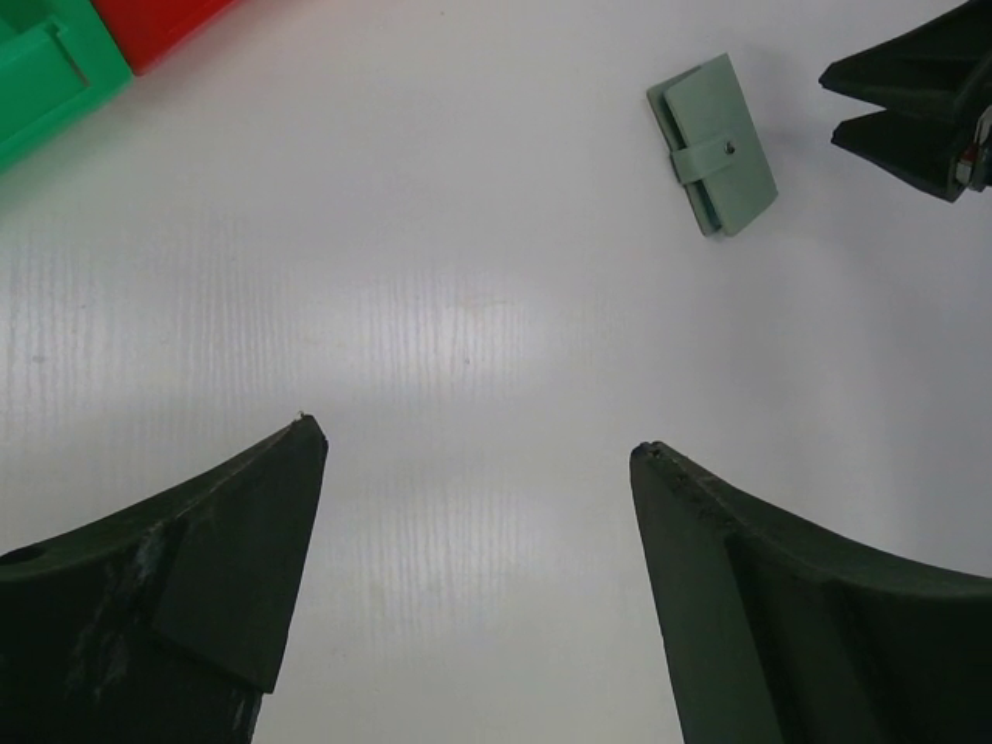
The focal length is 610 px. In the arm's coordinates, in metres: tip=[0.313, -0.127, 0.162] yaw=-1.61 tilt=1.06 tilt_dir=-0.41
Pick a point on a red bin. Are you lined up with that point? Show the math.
Red bin: pixel (146, 27)
Where the gripper would land if lowered vertically: (310, 441)
Gap right in the picture ~ -0.071 m
Gap up in the picture ~ 0.145 m
Picture right, in the arm's axes = (cos(yaw), sin(yaw)) = (cos(-1.61), sin(-1.61)) = (-0.039, -0.999)
Picture up, in the arm's axes = (-sin(yaw), cos(yaw)) = (0.999, -0.039)
Move = gap right * picture right + gap up * picture up = -0.071 * (-0.039, -0.999) + 0.145 * (0.999, -0.039) = (0.148, 0.065) m
Target = tip + move = (0.313, -0.127) + (0.148, 0.065) = (0.461, -0.062) m
Length of the move = sqrt(0.148**2 + 0.065**2) = 0.162 m
Lined up (within 0.02 m)? 0.162 >= 0.02, so no
